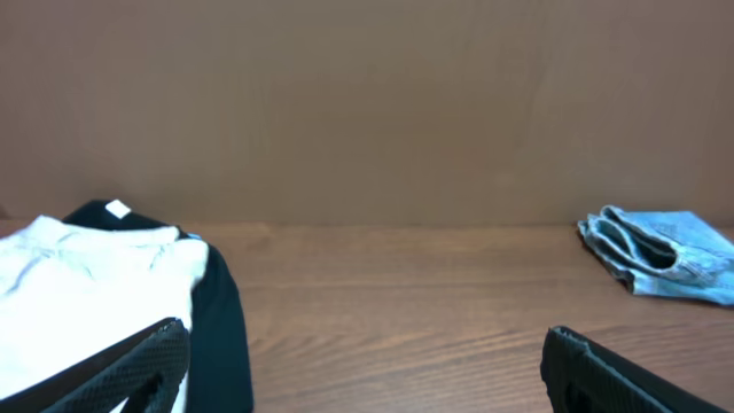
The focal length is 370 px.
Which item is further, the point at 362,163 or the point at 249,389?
the point at 362,163

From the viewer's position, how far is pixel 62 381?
6.2 cm

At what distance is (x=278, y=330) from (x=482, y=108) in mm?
438

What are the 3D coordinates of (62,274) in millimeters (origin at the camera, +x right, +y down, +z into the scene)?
(-346, 76, 417)

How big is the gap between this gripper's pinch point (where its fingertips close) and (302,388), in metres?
0.34

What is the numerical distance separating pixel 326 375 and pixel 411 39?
0.44m

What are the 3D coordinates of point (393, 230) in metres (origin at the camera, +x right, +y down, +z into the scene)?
(0.046, 0.041, 0.678)

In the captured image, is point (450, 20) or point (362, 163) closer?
point (450, 20)

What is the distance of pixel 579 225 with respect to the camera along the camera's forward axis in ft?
2.37

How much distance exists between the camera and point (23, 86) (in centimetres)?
48.2

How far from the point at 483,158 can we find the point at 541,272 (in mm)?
211

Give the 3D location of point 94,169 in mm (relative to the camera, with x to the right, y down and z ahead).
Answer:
(-415, -58, 559)

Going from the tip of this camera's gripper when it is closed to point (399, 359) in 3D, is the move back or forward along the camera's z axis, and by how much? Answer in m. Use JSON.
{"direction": "forward", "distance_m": 0.341}

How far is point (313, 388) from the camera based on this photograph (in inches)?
15.49

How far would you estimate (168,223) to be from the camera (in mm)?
627

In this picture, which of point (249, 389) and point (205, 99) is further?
point (205, 99)

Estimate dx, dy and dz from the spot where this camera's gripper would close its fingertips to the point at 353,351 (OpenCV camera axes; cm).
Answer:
(-1.6, 13.6, 34.4)

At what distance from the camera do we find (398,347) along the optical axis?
45.1 cm

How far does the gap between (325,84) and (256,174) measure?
0.18 meters

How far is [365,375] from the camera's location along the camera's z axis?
0.41 meters

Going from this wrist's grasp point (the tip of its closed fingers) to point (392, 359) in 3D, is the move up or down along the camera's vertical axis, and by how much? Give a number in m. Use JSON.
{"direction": "down", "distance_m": 0.144}

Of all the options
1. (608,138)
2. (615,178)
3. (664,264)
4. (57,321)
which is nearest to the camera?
(57,321)

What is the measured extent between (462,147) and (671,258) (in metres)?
0.36

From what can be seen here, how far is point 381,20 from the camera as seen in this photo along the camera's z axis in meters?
0.49

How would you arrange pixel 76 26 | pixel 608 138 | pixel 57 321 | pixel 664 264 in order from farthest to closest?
pixel 608 138 → pixel 664 264 → pixel 76 26 → pixel 57 321

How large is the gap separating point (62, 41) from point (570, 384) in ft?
2.02

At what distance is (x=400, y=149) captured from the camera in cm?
60.3
